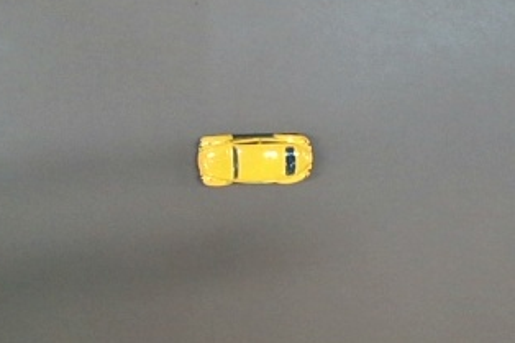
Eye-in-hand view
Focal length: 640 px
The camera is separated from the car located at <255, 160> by 56.1 centimetres.
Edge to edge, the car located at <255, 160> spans 4.4 centimetres.
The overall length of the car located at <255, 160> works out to 10.4 centimetres.
